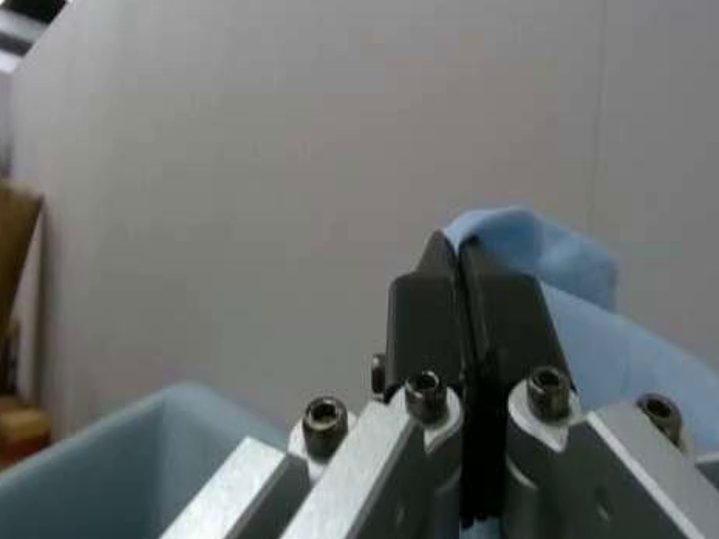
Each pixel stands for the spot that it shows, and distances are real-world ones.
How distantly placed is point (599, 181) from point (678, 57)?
139 millimetres

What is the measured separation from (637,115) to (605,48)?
3.14 inches

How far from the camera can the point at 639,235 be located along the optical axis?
1.936ft

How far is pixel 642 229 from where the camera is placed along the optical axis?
23.11 inches

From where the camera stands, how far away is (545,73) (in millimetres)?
673

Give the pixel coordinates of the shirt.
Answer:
[534, 243]

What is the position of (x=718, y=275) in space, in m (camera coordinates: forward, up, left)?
(0.528, -0.005, -0.404)

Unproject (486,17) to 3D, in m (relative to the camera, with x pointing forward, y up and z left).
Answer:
(0.745, 0.287, -0.193)

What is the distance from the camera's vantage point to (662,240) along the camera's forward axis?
571mm

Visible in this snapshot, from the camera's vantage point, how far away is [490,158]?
73.6 cm

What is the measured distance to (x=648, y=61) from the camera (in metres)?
0.581

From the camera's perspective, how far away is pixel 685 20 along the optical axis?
551 millimetres

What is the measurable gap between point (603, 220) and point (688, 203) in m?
0.099

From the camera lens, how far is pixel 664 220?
569 mm
